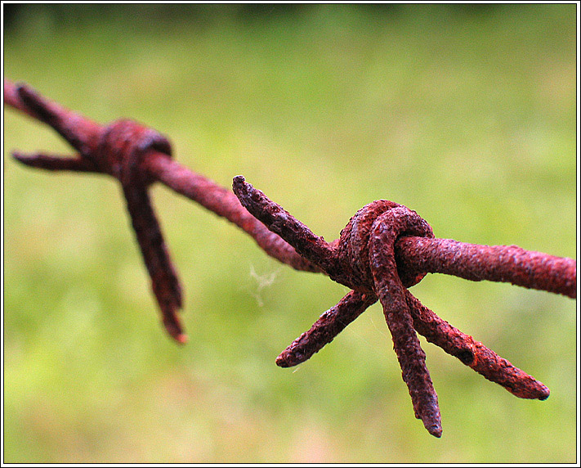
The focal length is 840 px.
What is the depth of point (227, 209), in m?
0.105
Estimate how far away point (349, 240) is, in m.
0.081
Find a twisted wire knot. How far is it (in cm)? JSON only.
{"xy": [364, 239], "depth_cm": 8.0}
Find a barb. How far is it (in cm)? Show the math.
Position in the image: (389, 286)
Edge pixels: (232, 186), (548, 389)
Size in pixels = √((548 − 232)² + (389 − 186)²) = 376 px
Real size ≈ 3.6 cm
Depth = focal length × real size ÷ size in pixels = 840 × 3.6 ÷ 376 = 8.0 cm
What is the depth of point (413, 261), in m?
0.079
